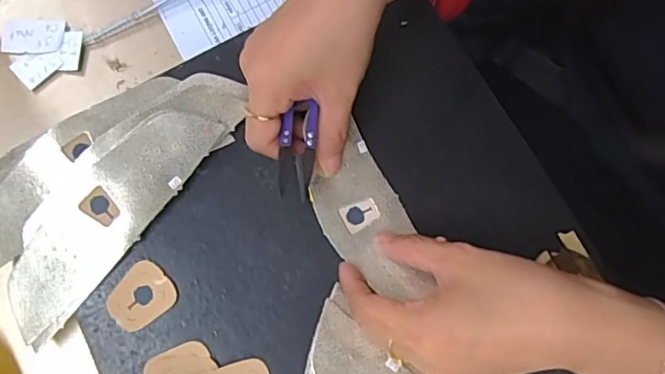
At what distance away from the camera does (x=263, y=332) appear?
338 millimetres

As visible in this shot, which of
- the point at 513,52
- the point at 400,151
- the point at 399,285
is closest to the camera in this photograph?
the point at 399,285

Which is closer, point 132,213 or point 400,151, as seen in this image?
point 132,213

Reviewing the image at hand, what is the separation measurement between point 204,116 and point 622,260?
299 millimetres

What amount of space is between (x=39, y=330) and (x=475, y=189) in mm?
285

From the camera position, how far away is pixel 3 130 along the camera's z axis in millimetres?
377

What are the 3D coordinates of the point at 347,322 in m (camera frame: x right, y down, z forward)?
(0.008, 0.078, 0.328)

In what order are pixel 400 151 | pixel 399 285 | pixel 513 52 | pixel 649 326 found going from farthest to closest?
pixel 513 52 → pixel 400 151 → pixel 399 285 → pixel 649 326

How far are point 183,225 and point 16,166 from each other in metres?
0.112

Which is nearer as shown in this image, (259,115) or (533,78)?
(259,115)

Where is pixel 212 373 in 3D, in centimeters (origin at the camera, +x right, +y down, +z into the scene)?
(-6.9, 10.7, 32.2)

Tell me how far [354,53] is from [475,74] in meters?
0.112

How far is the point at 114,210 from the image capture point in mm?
334

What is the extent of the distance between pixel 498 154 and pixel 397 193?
7.4cm

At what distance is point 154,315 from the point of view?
33.3 centimetres

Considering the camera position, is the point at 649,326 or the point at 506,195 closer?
the point at 649,326

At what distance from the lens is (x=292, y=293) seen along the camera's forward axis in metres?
0.342

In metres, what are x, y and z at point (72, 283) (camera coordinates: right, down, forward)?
(-0.158, 0.058, 0.331)

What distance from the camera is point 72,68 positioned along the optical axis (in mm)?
386

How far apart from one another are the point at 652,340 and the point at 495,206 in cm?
11.5

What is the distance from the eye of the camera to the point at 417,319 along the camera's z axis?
0.933 ft

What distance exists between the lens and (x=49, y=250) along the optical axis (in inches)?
12.93

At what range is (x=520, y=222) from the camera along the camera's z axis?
14.36 inches
